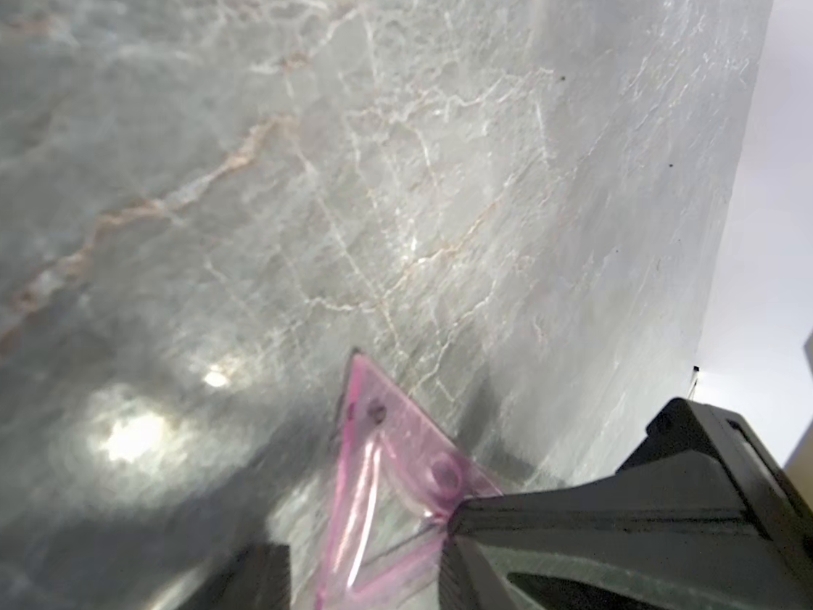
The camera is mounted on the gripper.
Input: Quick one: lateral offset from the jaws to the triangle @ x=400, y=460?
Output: 0.012 meters right
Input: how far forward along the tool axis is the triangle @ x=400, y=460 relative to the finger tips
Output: 0.030 meters
